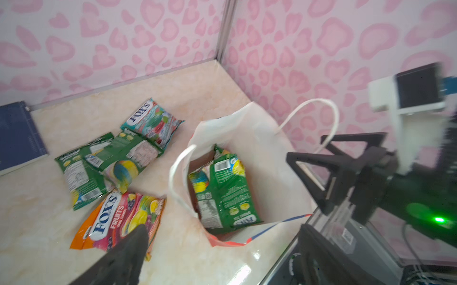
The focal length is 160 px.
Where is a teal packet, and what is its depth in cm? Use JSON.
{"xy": [150, 120], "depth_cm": 49.2}
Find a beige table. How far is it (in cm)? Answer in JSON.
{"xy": [37, 222], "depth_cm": 34.5}
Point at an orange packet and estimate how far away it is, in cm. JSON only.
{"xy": [118, 220], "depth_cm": 35.3}
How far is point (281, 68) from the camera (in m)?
0.59
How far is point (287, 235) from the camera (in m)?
0.47
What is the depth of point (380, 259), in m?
0.52
